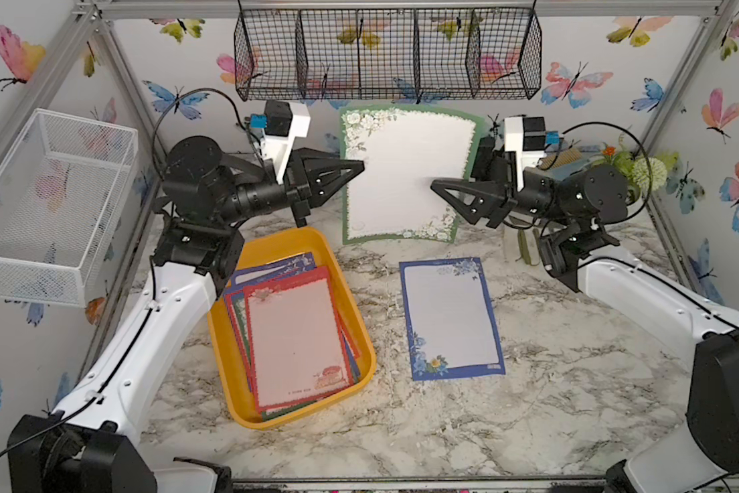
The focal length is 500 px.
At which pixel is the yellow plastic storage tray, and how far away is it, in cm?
(306, 242), 99.3 cm
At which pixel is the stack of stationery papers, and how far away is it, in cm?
(286, 305), 97.3 cm
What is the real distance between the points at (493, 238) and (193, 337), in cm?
63.1
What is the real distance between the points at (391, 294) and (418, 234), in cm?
27.8
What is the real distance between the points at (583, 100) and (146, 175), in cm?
105.1
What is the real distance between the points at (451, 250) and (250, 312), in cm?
42.6
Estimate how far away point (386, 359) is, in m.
0.91
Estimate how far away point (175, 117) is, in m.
1.17
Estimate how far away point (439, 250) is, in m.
1.06
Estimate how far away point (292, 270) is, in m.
1.02
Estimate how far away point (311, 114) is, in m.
0.56
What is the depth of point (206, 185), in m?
0.53
